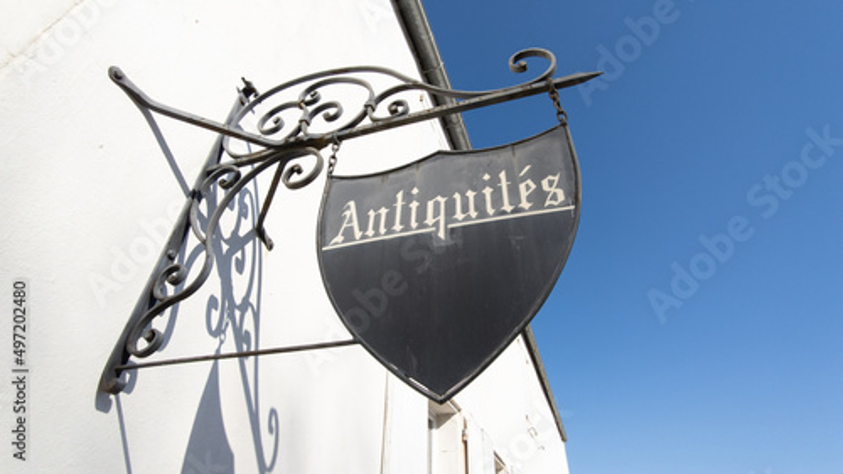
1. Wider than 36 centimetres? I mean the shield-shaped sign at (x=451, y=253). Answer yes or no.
Yes
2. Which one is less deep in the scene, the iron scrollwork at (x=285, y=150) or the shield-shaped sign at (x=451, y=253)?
The shield-shaped sign, it seems.
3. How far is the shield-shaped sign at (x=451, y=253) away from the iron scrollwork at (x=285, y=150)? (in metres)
About 0.521 metres, straight-line.
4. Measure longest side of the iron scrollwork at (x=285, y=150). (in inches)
It comes to about 54.2 inches.
